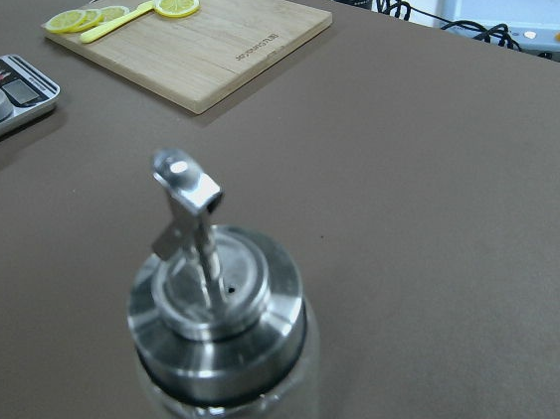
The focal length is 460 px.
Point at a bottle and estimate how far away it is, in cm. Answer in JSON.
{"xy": [223, 325], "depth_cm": 12.0}
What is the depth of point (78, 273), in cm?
34.6
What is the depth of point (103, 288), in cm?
33.4
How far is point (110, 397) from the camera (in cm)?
27.6
